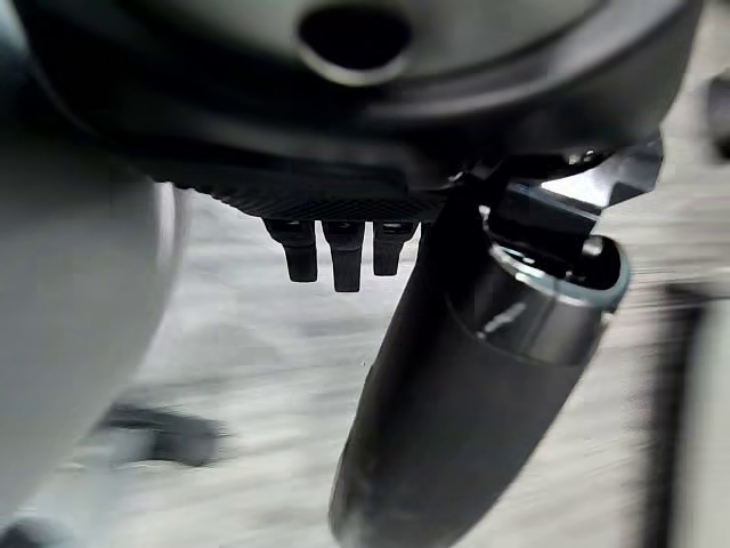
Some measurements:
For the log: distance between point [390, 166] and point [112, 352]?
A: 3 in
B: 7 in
B
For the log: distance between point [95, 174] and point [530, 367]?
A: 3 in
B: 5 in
B
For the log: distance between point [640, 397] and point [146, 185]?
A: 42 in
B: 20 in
A
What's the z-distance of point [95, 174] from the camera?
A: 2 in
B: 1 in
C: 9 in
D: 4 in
D
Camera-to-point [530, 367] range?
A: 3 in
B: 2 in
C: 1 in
A
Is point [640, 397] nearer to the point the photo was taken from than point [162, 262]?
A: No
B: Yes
A
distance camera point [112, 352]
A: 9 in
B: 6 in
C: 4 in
B
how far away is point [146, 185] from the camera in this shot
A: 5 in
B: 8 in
A
